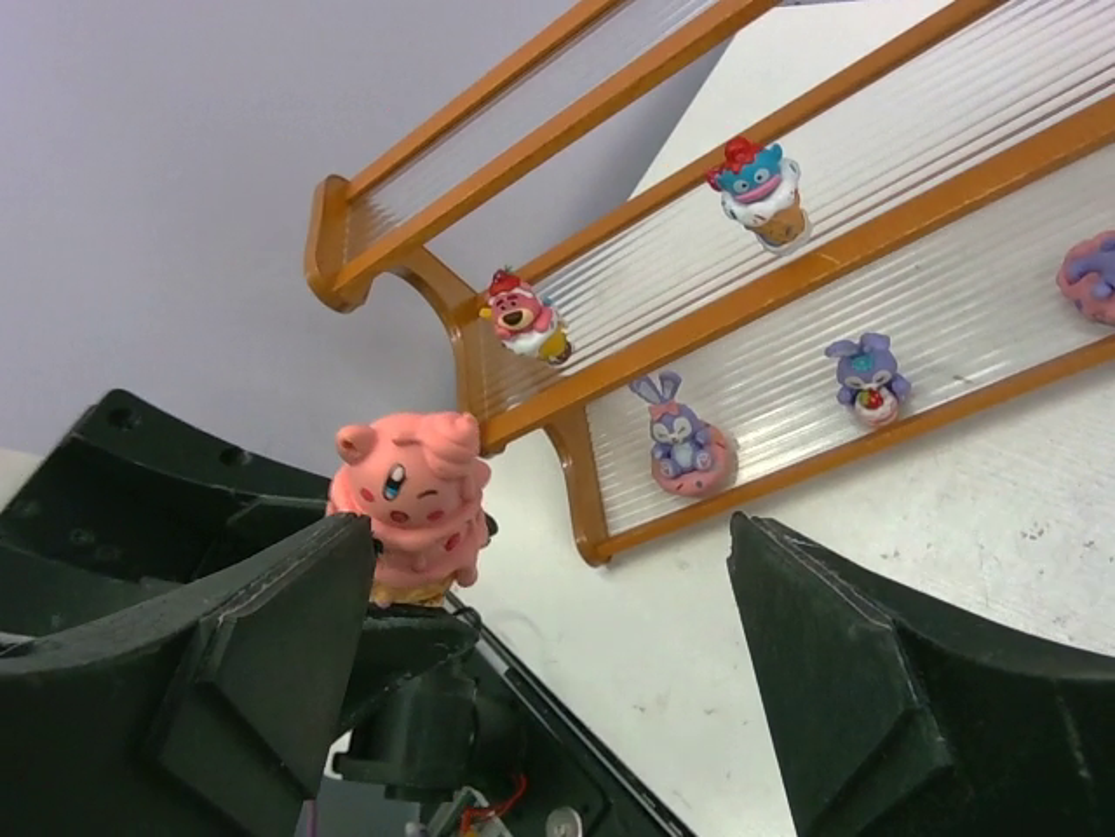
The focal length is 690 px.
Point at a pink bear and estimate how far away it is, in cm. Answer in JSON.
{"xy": [412, 471], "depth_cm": 14.8}
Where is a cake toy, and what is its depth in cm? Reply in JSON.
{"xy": [873, 387], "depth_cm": 45.5}
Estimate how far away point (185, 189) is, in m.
0.511
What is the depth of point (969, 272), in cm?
48.7
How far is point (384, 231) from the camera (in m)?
0.400
